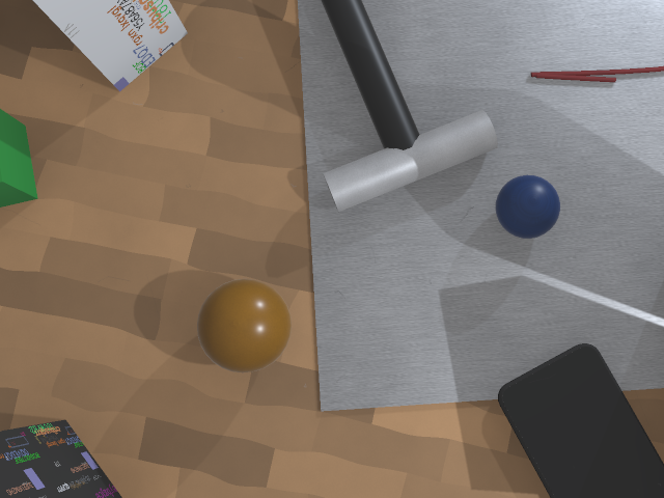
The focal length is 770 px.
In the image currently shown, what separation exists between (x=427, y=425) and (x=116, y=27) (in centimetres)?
30.9

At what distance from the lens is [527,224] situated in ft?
1.511

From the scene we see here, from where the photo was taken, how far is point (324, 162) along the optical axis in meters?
0.509

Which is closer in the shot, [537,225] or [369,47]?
[537,225]

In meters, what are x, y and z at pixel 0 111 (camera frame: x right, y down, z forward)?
(-0.208, -0.086, 0.493)

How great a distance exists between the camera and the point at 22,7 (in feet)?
1.776

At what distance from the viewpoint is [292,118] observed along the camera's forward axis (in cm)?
51.7

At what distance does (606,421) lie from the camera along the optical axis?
0.465 m

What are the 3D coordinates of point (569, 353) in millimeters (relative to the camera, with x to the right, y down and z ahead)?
(148, 65, 473)

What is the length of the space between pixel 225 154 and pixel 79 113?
104 millimetres

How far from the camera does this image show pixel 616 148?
19.63 inches

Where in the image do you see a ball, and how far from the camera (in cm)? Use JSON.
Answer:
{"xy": [244, 326], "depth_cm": 44.2}

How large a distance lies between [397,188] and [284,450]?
0.183m

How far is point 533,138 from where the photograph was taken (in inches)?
19.80

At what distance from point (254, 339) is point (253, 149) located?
0.455ft

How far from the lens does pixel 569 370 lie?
471 mm
